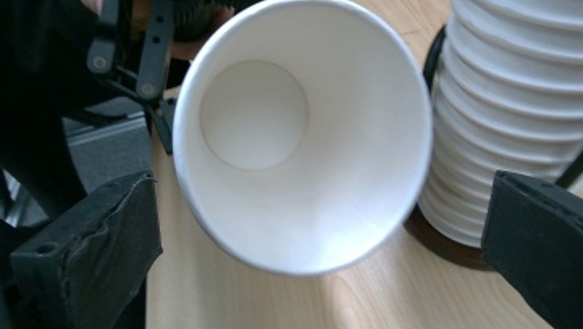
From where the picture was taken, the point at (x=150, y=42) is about 6 inches away.
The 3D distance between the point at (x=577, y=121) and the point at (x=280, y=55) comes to 5 inches.
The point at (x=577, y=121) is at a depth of 5 inches.
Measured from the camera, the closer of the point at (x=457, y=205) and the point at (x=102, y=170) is the point at (x=457, y=205).
